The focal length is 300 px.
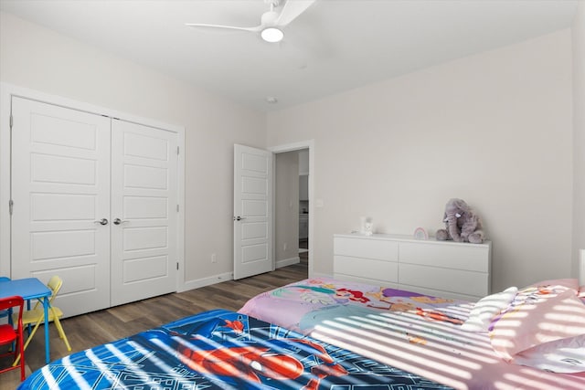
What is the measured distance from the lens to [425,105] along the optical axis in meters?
3.61

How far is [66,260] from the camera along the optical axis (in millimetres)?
2947

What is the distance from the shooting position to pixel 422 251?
10.4ft

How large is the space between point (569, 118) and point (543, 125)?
0.62ft

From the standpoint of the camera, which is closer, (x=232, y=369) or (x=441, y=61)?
(x=232, y=369)

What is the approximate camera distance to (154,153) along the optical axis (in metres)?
3.66

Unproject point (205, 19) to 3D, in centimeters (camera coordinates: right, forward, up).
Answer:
(-78, 265, 157)

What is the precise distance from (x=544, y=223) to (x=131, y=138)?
14.6 feet

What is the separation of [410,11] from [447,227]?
2.12m

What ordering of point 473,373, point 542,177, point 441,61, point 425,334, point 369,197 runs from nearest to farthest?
point 473,373, point 425,334, point 542,177, point 441,61, point 369,197

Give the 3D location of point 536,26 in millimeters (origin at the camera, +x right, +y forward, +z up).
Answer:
(2239, 2729, 1554)

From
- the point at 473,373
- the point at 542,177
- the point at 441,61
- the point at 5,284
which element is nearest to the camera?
the point at 473,373

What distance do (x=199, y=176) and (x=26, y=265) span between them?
204 centimetres

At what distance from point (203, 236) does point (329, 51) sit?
2.87 metres

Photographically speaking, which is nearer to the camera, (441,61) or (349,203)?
(441,61)

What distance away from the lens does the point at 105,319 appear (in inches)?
116

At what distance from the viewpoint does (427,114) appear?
360cm

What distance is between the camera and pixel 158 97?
12.1 ft

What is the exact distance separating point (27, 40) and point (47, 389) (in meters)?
3.11

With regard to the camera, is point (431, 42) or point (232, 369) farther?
point (431, 42)

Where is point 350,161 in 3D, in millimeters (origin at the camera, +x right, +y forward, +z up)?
(828, 4234, 482)

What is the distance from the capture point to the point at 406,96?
376cm

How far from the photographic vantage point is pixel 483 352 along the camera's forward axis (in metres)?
1.24
